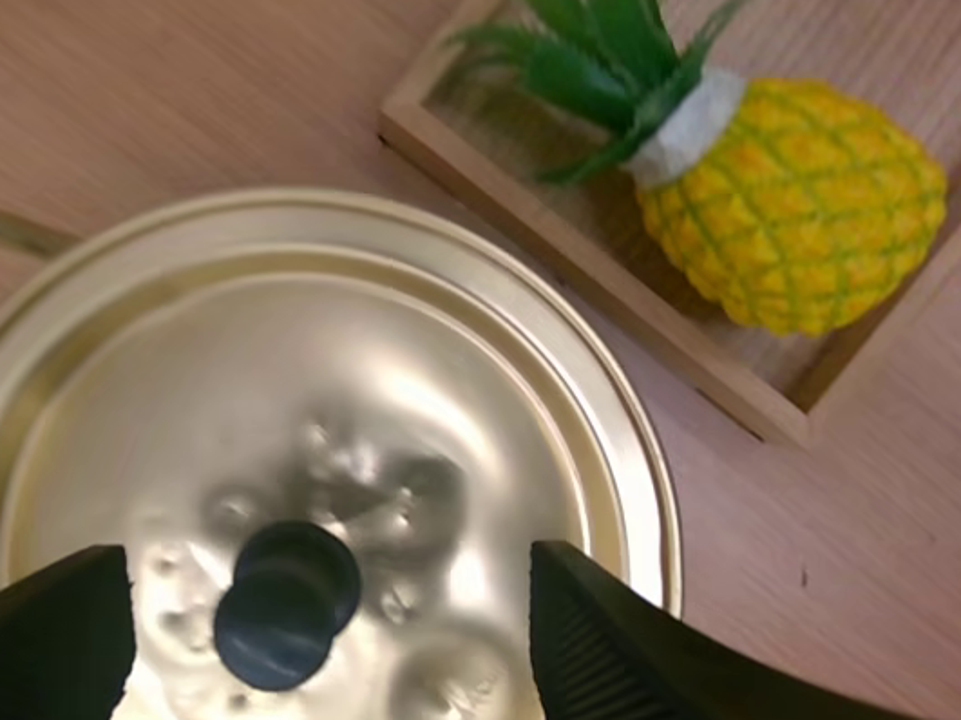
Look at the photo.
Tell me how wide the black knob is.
Around 22 mm across.
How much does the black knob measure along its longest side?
Approximately 33 mm.
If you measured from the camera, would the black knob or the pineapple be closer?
the black knob
